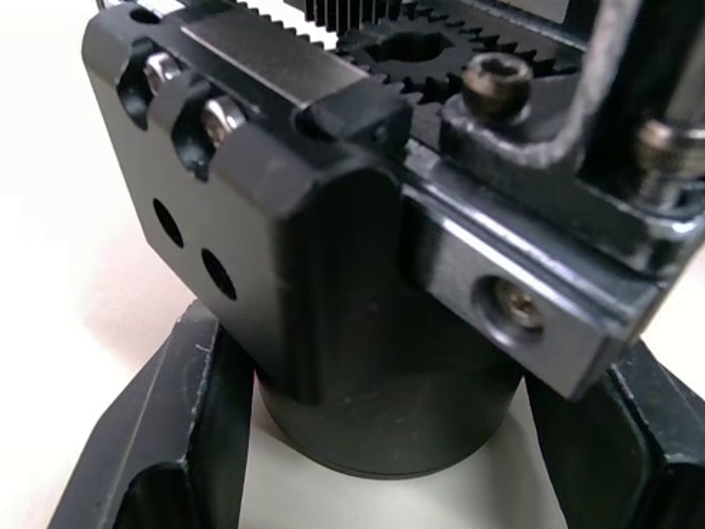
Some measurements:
Looking at the surface at [93, 338] and the surface at [169, 3], what sits nearer the lens is the surface at [169, 3].
From the viewpoint of this photo, the surface at [421, 385] is 7.2 cm away.
As far as I can tell, the surface at [59, 355] is 10.1 cm from the camera.
The scene depth at the surface at [346, 340] is 5.8 cm.
The surface at [421, 385] lies at a distance from the surface at [169, 3] of about 5.6 cm.
The depth of the surface at [698, 353] is 10.8 cm.
